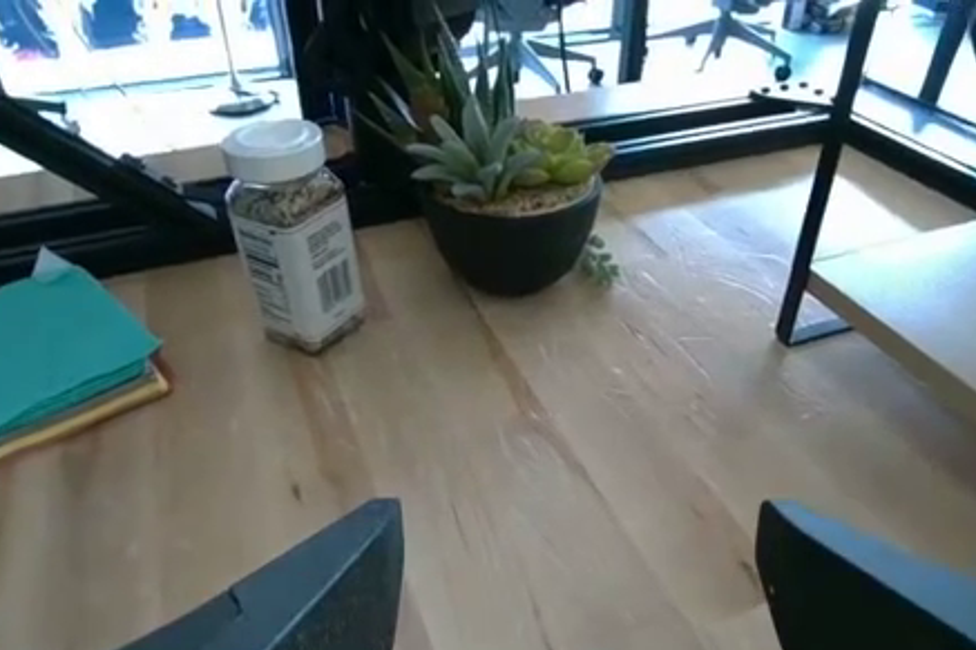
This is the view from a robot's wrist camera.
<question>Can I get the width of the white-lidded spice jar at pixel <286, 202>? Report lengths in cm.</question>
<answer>5.4 centimetres.</answer>
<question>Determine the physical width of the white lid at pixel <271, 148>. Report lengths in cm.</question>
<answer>4.3 centimetres.</answer>
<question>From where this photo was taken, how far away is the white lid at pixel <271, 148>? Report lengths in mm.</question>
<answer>312 millimetres.</answer>
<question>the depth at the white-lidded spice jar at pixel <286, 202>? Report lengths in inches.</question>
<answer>12.7 inches.</answer>
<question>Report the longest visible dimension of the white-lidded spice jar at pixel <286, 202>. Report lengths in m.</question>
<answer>0.110 metres.</answer>
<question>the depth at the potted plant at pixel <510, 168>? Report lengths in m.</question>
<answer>0.368 metres.</answer>
